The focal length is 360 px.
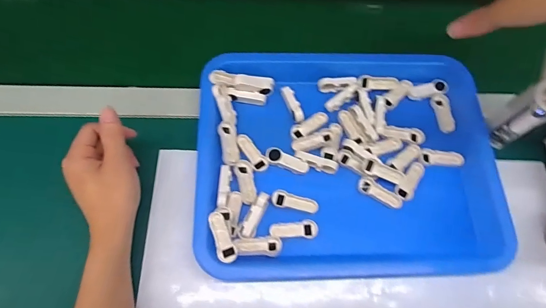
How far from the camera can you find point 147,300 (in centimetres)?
36.1

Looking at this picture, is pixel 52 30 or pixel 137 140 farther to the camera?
pixel 52 30

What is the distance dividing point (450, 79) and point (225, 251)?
349mm

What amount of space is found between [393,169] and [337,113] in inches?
3.76

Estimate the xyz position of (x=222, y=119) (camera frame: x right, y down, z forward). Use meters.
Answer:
(-0.059, -0.040, 0.422)

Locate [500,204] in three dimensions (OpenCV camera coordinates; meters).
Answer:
(0.242, 0.054, 0.382)

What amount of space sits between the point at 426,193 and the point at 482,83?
26.0 centimetres

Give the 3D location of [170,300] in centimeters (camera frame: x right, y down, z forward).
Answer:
(-10.4, 14.9, 36.7)

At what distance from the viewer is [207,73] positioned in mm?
428

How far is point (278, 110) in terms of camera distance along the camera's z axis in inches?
17.52

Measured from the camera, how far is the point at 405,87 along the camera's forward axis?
462 millimetres

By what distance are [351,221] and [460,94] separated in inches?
8.55

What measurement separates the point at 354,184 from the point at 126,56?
24.88 inches

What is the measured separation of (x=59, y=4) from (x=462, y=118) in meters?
0.689

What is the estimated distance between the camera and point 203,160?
0.392m

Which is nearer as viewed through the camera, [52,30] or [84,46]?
[52,30]

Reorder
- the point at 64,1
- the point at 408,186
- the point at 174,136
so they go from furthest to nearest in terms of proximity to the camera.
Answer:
the point at 64,1
the point at 174,136
the point at 408,186

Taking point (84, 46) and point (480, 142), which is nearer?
point (480, 142)

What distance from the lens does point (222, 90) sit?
0.431 metres

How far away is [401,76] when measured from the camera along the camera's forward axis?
48.4 cm

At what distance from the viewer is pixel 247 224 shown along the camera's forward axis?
1.229 feet

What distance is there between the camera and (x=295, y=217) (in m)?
0.396

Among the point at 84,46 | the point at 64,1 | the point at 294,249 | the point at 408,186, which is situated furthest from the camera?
the point at 84,46
